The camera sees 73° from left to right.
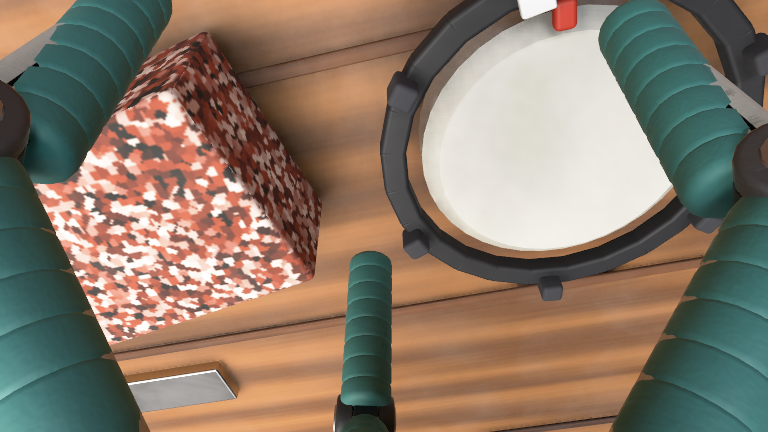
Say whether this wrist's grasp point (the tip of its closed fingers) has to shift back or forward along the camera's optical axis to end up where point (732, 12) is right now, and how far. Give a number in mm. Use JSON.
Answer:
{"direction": "forward", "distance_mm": 54}

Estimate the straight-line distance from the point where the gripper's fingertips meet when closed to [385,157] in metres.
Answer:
0.089

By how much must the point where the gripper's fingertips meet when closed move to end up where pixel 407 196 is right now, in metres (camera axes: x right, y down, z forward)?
(0.011, 0.015, 0.102)

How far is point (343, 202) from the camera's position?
0.297 m

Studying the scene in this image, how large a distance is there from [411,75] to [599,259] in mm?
137

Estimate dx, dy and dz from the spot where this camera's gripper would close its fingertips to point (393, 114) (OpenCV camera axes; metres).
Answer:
(0.004, -0.017, 0.076)

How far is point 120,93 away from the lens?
0.281 ft

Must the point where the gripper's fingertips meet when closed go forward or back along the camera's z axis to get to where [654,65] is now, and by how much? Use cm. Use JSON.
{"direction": "back", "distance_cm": 3.9}

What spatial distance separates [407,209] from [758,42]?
0.479 feet

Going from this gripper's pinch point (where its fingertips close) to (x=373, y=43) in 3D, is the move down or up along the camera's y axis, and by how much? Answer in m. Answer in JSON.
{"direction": "up", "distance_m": 0.055}

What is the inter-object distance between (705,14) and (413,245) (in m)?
0.141

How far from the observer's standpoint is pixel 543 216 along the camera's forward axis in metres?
0.239

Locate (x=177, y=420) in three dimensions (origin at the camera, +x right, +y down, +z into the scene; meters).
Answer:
(-0.175, 0.173, 0.439)

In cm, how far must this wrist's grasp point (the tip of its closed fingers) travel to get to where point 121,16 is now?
6.0

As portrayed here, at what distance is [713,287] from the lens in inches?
2.50

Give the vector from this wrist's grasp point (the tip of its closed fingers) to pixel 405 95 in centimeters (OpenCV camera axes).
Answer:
(0.9, -2.1, 6.2)

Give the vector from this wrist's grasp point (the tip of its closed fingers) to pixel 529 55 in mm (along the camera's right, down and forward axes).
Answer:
(54, -36, 63)

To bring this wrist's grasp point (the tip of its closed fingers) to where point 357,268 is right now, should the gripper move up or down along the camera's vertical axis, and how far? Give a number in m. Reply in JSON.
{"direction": "down", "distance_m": 0.040}

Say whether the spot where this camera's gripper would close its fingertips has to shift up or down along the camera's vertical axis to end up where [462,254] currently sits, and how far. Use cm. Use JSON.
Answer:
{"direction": "down", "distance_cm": 4.2}

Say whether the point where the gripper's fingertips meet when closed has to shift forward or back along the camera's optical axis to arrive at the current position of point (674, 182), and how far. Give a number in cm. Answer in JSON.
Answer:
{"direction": "back", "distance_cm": 4.8}
